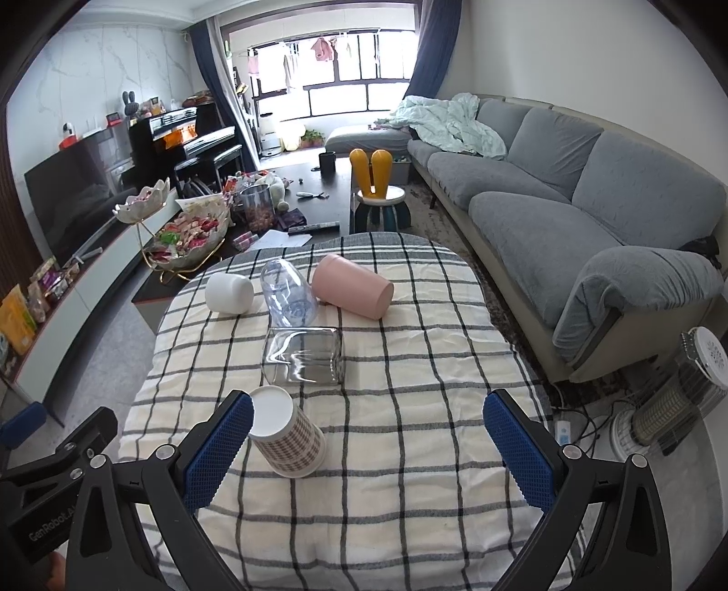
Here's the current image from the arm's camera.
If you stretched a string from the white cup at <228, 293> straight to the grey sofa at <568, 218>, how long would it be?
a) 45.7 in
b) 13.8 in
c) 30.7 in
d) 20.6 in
a
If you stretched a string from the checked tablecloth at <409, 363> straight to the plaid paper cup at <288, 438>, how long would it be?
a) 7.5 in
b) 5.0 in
a
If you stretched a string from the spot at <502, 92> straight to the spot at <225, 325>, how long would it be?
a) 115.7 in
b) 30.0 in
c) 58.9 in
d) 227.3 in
a
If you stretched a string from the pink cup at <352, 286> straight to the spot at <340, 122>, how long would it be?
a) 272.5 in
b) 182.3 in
b
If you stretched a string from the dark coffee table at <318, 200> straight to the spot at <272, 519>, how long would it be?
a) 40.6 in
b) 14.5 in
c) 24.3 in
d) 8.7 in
a
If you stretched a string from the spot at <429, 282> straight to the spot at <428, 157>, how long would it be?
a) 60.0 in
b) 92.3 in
a
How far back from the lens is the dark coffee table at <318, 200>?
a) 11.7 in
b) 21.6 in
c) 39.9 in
c
